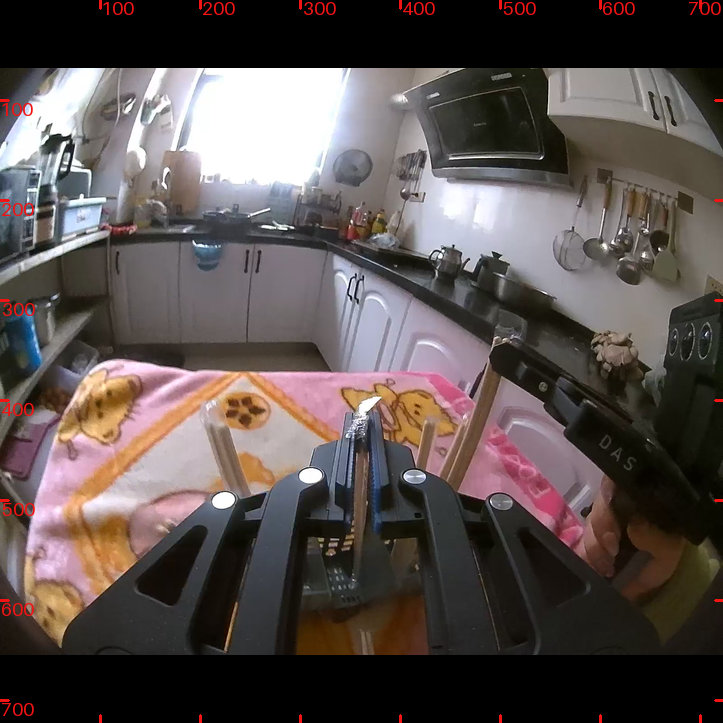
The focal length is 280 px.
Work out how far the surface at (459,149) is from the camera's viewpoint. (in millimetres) 1108
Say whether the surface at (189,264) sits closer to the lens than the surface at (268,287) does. yes
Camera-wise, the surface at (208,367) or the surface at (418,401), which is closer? surface at (418,401)
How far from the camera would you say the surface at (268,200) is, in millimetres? 1670
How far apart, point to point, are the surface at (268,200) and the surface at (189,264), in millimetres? 817
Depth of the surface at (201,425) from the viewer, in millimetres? 362
